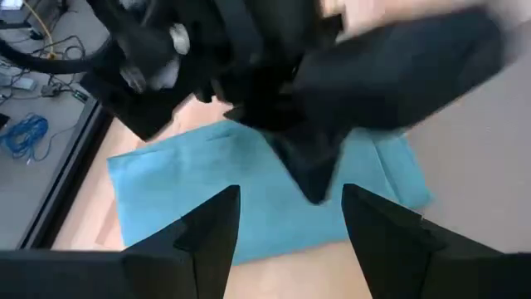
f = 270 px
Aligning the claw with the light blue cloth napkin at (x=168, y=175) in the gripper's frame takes 105mm left and 54mm down.
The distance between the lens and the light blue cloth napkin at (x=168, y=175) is 258mm.
